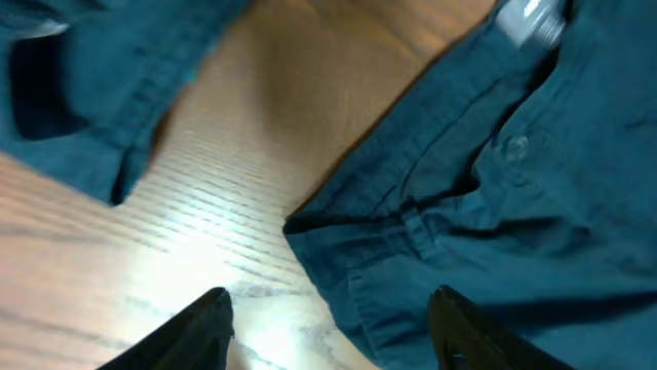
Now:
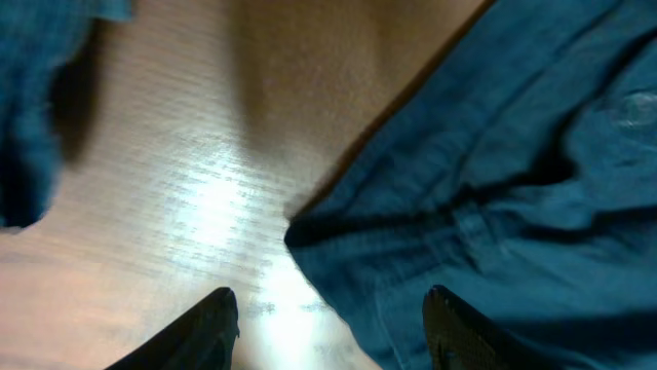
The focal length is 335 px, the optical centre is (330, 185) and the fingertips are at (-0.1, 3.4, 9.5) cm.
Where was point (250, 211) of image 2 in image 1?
[258, 212]
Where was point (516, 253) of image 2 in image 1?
[447, 245]
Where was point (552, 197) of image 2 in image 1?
[467, 205]
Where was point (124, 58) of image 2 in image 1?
[188, 105]
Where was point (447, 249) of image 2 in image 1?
[398, 242]
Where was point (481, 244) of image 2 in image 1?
[422, 238]
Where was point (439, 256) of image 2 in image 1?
[392, 246]
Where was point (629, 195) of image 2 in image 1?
[523, 208]
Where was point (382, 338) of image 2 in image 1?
[353, 314]
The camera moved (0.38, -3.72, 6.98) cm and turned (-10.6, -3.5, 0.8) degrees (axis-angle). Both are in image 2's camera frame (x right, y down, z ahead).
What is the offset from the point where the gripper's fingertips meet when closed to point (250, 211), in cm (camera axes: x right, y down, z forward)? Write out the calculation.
Same point in image 1: (258, 212)
Lens distortion: small
With the camera's turn undone = (258, 212) rotated by (10.6, 3.5, -0.8) degrees = (279, 151)
Disparity in y = 151 - 211 = -60 px
Pixels from centre = 151 - 185 = -34 px
Depth = (focal length × move down - pixels from centre × move ahead) / disparity = (335 × (-3.72) - (-34) × 6.98) / (-60) = (-1246.2 - (-237.32)) / (-60) = -1008.88 / (-60) = 16.8 cm
Right of the camera = (x - centre x) × depth / focal length = (250 - 330) × 16.8 / 335 = -4.0 cm
Down from the camera = (y - centre y) × depth / focal length = (211 - 185) × 16.8 / 335 = 1.3 cm
From the fingertips = (right, down, depth) - fingertips = (-4.0, 1.3, 16.8) - (-0.1, 3.4, 9.5) = (-3.9, -2.1, 7.3) cm
Is that point where the fingertips would close? no
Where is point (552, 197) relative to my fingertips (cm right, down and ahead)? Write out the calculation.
Same point in image 1: (467, 205)
Lens distortion: small
With the camera's turn undone = (467, 205) rotated by (10.6, 3.5, -0.8) degrees = (492, 140)
Disparity in x = 492 - 552 = -60 px
Pixels from centre = 492 - 330 = 162 px
Depth = (focal length × move right - pixels from centre × move ahead) / disparity = (335 × 0.38 - 162 × 6.98) / (-60) = (127.3 - 1130.76) / (-60) = -1003.46 / (-60) = 16.7 cm
Right of the camera = (x - centre x) × depth / focal length = (552 - 330) × 16.7 / 335 = 11.1 cm
Down from the camera = (y - centre y) × depth / focal length = (197 - 185) × 16.7 / 335 = 0.6 cm
From the fingertips = (right, down, depth) - fingertips = (11.1, 0.6, 16.7) - (-0.1, 3.4, 9.5) = (11.2, -2.8, 7.2) cm
Is that point where the fingertips would close? no
